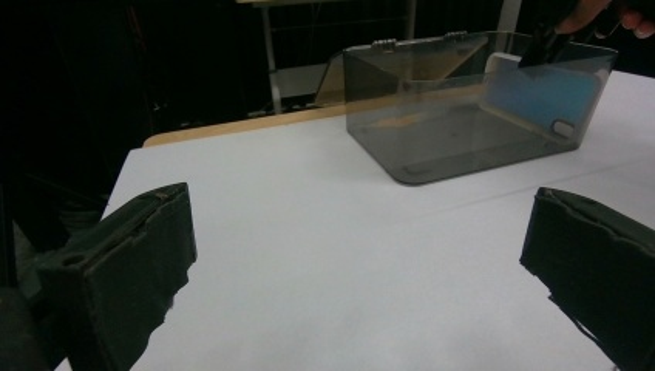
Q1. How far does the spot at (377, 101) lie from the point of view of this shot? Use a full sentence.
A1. The estimated depth of the spot at (377, 101) from the camera is 32.2cm.

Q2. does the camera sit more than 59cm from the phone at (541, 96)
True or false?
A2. false

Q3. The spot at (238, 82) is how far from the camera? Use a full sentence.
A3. Seen from the camera, the spot at (238, 82) lies at a depth of 171.3cm.

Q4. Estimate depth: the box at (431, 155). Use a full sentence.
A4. The z-distance from the camera to the box at (431, 155) is 30.2cm.

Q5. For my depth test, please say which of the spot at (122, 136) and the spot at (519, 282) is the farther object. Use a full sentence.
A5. As for the spot at (122, 136) and the spot at (519, 282), the farther away is the spot at (122, 136).

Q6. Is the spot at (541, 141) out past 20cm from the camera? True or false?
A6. true

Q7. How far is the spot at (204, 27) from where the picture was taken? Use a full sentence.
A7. Looking through the camera, the spot at (204, 27) is about 158.8cm away.

